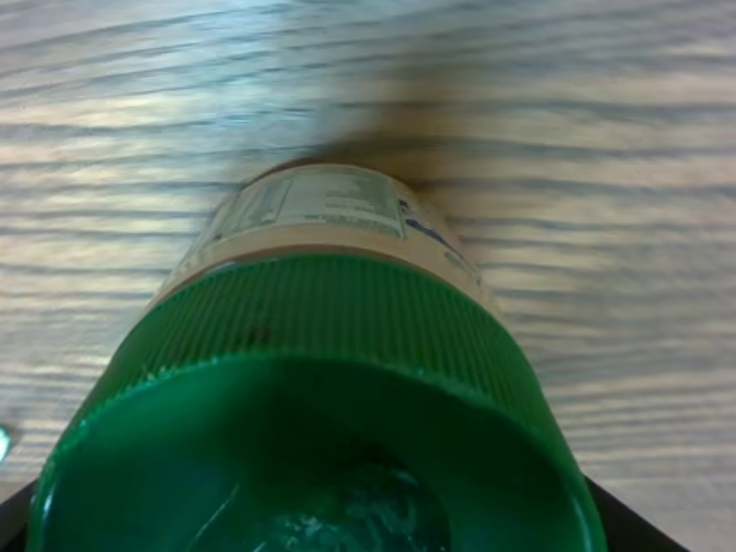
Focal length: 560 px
How far is the point at [551, 264] from where the picture was taken, in mm? Tell me briefly.
=> 139 mm, roughly.
Between the point at [685, 42] and the point at [597, 441], how much farther out is the latter, in mm? Tell me briefly.
=> 40 mm, approximately.
I'd like to know how much farther the point at [675, 474] is than the point at [693, 180] from where the camera is. Measure in mm. Tell me briefly.
=> 33 mm more distance.
Checking: how far is the point at [134, 67] from my camera right now, in mm? Tell me briefly.
=> Close to 119 mm.
Give the depth of the point at [448, 66] relative to the camera. Measure in mm. Tell me briefly.
=> It's roughly 121 mm from the lens.
Roughly how far is the point at [693, 180] from the point at [597, 441] in the actual scene, in mm? Tell me briefly.
=> Just about 74 mm.
